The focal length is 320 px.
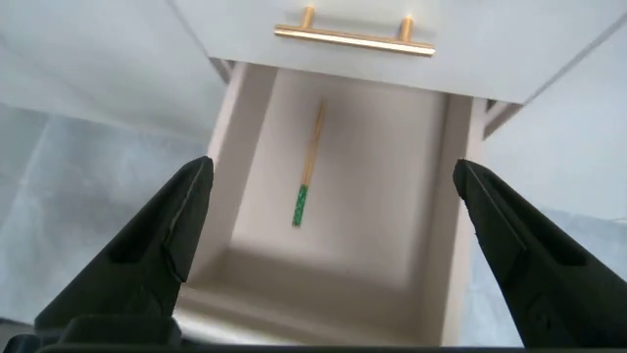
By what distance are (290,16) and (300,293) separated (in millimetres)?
398

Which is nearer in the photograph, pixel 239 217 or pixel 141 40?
pixel 141 40

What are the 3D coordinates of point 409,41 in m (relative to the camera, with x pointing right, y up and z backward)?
(0.075, 0.104, -0.249)

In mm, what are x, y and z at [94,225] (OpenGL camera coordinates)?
(-662, -152, -963)

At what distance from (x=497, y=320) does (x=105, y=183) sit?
115.8 centimetres

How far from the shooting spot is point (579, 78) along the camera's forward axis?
0.255 metres

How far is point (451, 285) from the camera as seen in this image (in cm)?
34.4

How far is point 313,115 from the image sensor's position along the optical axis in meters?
0.551

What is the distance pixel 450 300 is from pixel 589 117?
0.741ft

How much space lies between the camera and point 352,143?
531mm

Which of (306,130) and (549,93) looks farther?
(306,130)

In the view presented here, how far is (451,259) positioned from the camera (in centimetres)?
35.9

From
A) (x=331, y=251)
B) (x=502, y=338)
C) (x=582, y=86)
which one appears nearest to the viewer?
(x=582, y=86)

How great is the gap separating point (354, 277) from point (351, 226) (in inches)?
3.00

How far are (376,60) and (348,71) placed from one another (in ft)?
0.114

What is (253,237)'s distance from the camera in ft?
1.733

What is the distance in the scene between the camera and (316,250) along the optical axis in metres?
0.506

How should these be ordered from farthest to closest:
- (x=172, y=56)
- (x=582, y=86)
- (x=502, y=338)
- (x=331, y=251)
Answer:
(x=502, y=338)
(x=331, y=251)
(x=172, y=56)
(x=582, y=86)

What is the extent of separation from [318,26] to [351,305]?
395mm

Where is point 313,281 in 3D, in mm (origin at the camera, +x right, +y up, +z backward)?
(1, -168, -502)

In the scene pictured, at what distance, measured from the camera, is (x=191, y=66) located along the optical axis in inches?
14.77

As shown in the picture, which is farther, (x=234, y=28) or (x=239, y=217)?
(x=239, y=217)

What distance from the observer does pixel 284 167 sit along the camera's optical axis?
0.538 meters
